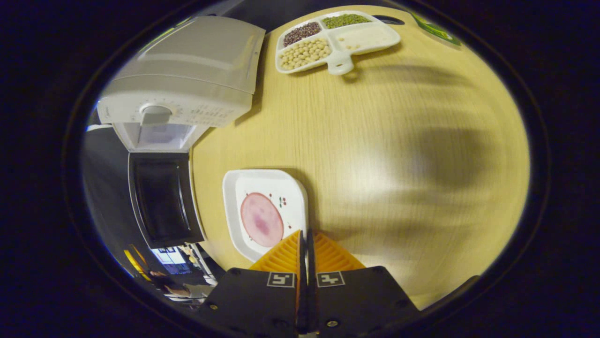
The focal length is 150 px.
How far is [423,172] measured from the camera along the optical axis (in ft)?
0.288

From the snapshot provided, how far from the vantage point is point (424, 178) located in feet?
0.286

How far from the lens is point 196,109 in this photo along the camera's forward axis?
0.130m

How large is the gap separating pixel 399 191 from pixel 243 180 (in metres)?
0.198

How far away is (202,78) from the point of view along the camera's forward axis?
109mm

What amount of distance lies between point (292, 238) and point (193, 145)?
472 millimetres

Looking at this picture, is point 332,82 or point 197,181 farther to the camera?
point 197,181

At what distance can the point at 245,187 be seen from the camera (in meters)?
0.208

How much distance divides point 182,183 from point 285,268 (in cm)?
49.6

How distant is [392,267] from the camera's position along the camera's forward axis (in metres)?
0.099

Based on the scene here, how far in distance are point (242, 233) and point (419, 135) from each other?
28.0 centimetres

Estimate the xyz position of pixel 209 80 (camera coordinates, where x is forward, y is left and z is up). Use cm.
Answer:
(11.7, 10.6, 11.9)

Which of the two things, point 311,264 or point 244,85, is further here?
point 244,85

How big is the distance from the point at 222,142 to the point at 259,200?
0.534 feet

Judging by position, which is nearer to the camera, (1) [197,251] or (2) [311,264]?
(2) [311,264]

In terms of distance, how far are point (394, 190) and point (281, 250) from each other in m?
0.106

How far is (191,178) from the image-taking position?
42.3 centimetres

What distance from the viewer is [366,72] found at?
10.2cm

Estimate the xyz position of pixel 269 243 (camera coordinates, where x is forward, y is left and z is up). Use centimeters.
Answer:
(18.6, 4.5, -11.5)

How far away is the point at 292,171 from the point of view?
0.161m

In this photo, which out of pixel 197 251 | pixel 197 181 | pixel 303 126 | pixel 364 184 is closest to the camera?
pixel 364 184

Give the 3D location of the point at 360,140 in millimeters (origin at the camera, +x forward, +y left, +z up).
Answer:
(117, -50, 31)

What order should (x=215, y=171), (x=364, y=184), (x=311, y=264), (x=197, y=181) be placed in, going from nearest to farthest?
(x=311, y=264)
(x=364, y=184)
(x=215, y=171)
(x=197, y=181)
